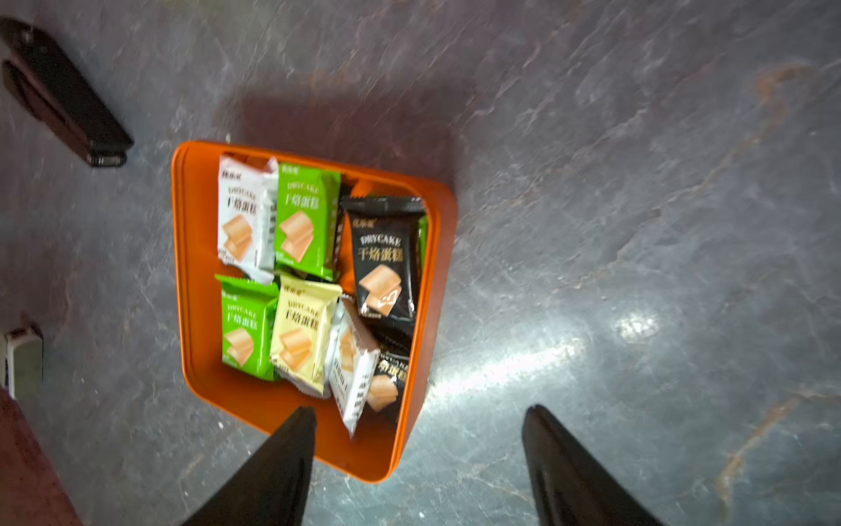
tool-frame planar end effector move to the black stapler:
314 mm left / 82 mm up
in-plane offset from the gripper axis to the black packet at (383, 216):
22 mm left / 26 mm up
end effector tip to the orange storage box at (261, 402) distance:
200 mm
fingertips to the black stapler along approach axis:
235 mm
the green packet at (249, 300) horizontal offset from tool tip:
132 mm left
fingertip plane to the green packet at (249, 300):
131 mm
